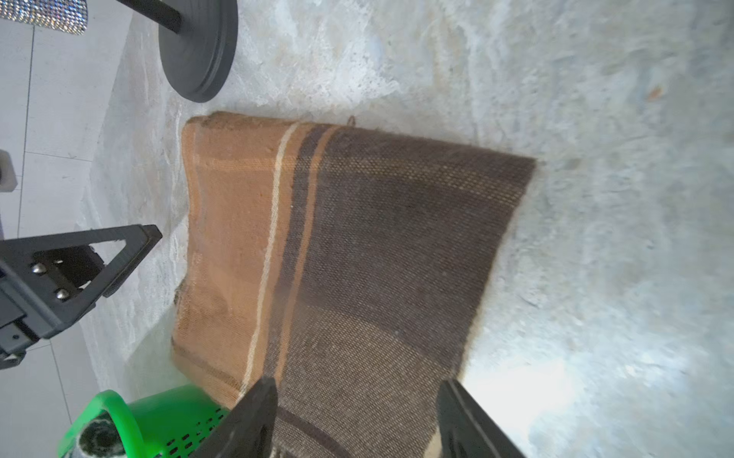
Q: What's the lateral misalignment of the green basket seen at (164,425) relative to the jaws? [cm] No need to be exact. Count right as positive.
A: -18
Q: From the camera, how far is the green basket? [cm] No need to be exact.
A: 24
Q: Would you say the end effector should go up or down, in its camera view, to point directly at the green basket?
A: down
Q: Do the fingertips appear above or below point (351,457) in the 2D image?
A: above
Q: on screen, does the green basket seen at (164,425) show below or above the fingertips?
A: below
